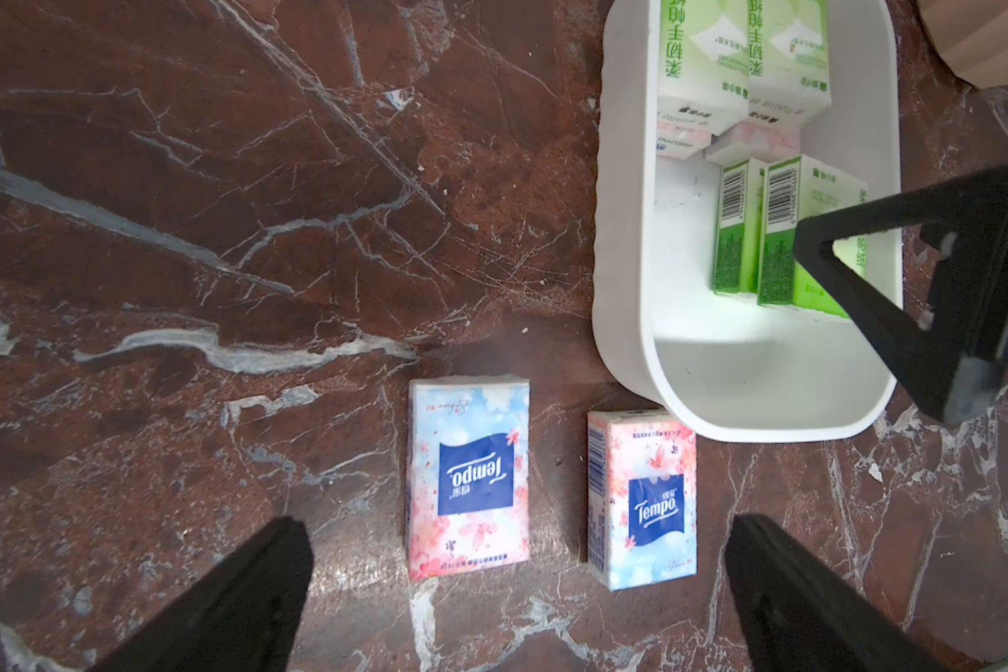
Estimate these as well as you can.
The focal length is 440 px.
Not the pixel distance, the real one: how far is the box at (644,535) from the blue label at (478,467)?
My estimate is 9.3 cm.
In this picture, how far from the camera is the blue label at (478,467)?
The camera is 18.5 cm from the blue label at (478,467).
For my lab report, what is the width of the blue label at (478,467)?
Approximately 3.2 cm.
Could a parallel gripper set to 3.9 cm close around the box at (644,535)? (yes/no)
No.
